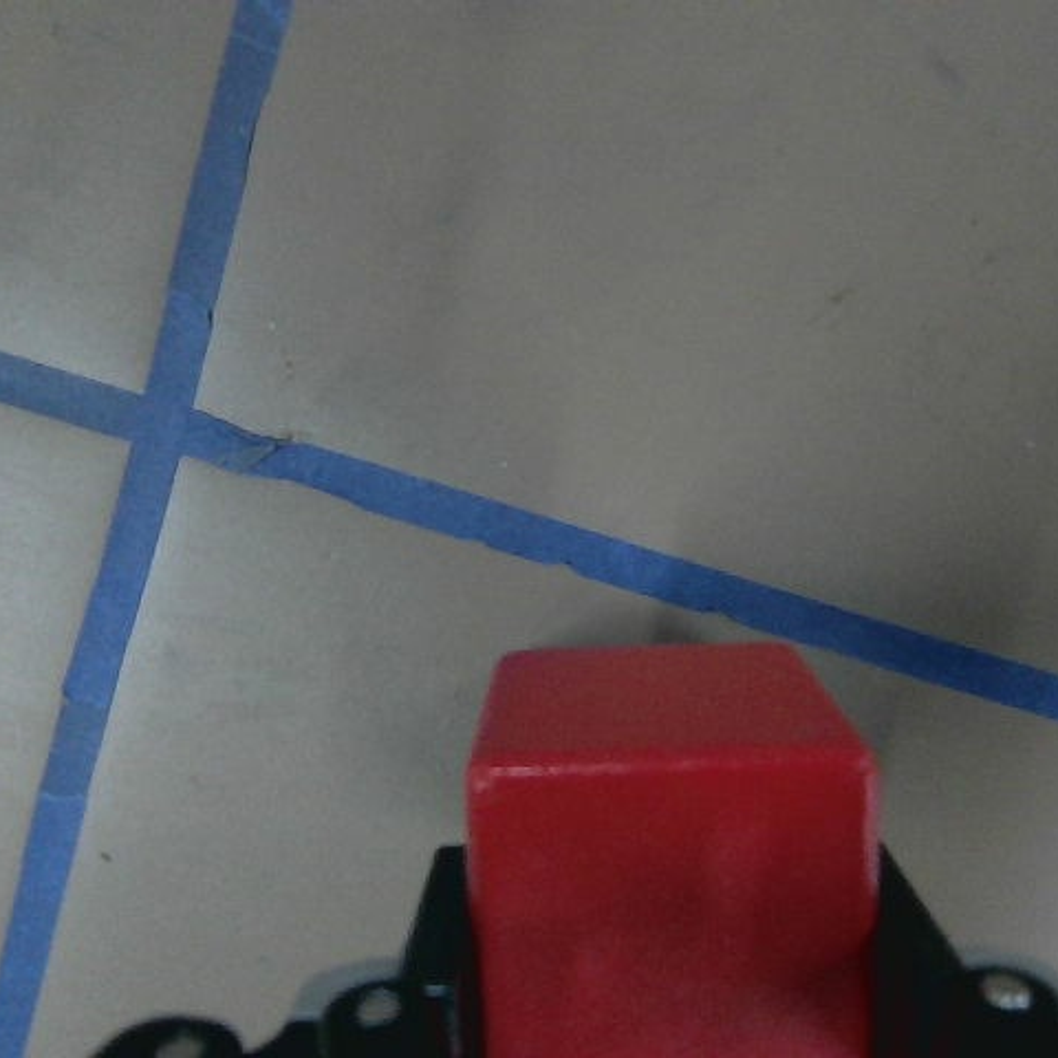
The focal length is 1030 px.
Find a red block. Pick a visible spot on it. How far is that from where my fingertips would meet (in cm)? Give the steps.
Where the fingertips would meet: pixel (657, 898), depth: about 16.0 cm
Red block: pixel (673, 799), depth: about 12.3 cm
Forward = object depth - fingertip depth = 12.3 - 16.0 = -3.7 cm
Right of the fingertips: about -0.1 cm
Down from the fingertips: about -2.5 cm
Total distance = sqrt(forward^2 + right^2 + down^2) = sqrt((-3.7)^2 + (-0.1)^2 + (-2.5)^2) = 4.5 cm
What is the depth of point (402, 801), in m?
0.22
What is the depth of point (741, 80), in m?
0.20
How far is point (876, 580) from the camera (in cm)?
21.9
